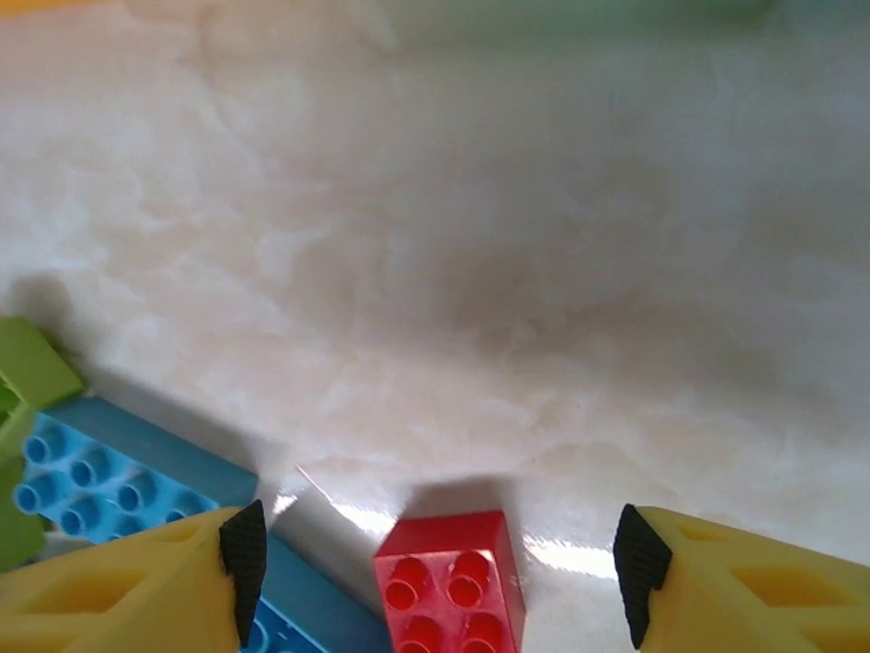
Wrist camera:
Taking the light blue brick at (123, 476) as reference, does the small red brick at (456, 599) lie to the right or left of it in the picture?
right
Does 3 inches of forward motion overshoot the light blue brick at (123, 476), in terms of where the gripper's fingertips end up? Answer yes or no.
yes
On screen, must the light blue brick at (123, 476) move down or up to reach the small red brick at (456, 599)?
down
